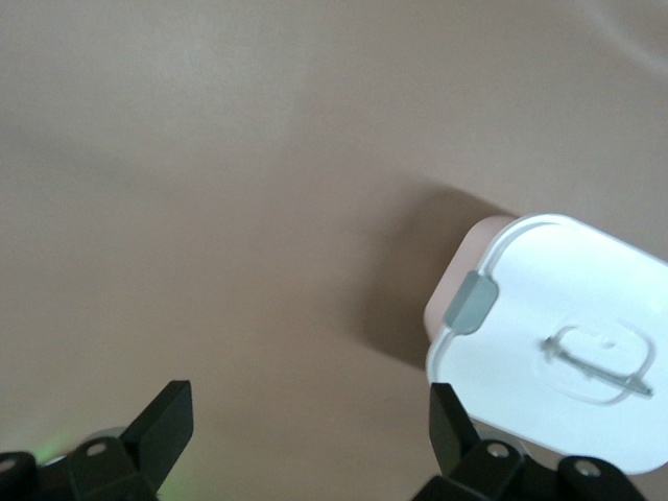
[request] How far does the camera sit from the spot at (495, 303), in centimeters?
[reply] 41.7 cm
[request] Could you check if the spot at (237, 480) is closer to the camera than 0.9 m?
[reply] yes
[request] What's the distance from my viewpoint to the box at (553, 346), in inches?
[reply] 16.9 in
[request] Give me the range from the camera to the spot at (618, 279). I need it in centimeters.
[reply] 41.4 cm
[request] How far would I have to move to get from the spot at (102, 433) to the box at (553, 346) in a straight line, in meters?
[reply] 0.643 m
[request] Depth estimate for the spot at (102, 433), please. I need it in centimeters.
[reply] 61.4 cm
